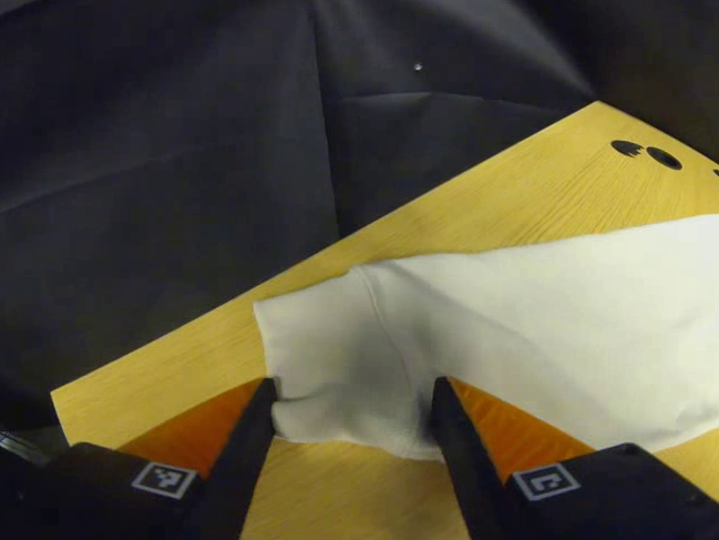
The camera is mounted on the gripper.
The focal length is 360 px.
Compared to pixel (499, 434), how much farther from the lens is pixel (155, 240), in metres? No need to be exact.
Approx. 0.39m
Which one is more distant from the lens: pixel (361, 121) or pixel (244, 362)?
Pixel (361, 121)
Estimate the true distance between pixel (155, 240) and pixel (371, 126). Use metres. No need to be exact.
Approx. 0.39m
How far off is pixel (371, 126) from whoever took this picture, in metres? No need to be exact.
Approx. 0.51m
